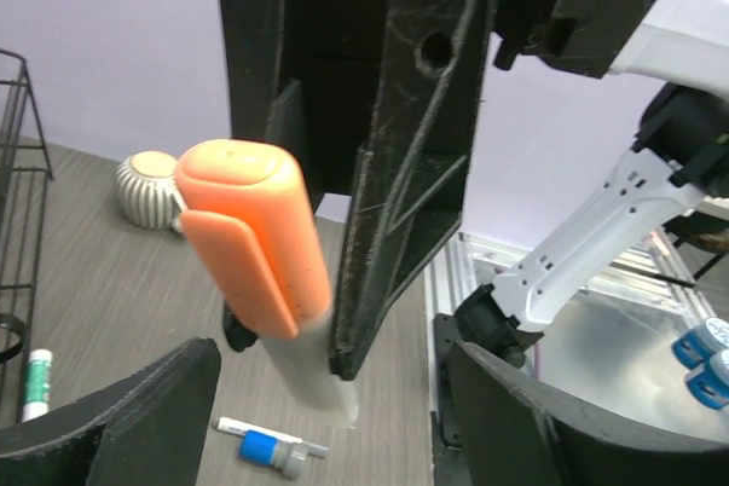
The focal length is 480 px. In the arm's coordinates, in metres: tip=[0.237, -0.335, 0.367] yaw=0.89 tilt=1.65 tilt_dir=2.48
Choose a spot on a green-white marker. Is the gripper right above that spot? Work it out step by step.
Green-white marker: at (40, 362)
Where the gripper would land: (332, 350)
Gap right in the picture ≈ -0.219 m
Gap up in the picture ≈ 0.185 m (measured in the arm's xy plane; from this camera angle, the point appears below the landing spot)
Picture right, in the arm's axes = (cos(yaw), sin(yaw)) = (cos(0.89), sin(0.89)) = (0.629, 0.777)
Picture up, in the arm's axes = (-sin(yaw), cos(yaw)) = (-0.777, 0.629)
Move = gap right · picture right + gap up · picture up = -0.219 · (0.629, 0.777) + 0.185 · (-0.777, 0.629) = (-0.281, -0.054) m
Target = tip + move = (0.237, -0.335) + (-0.281, -0.054) = (-0.044, -0.389) m
Length of the move = √((-0.281)² + (-0.054)²) = 0.286 m
Lined up (within 0.02 m)? 0.286 ≥ 0.02, so no
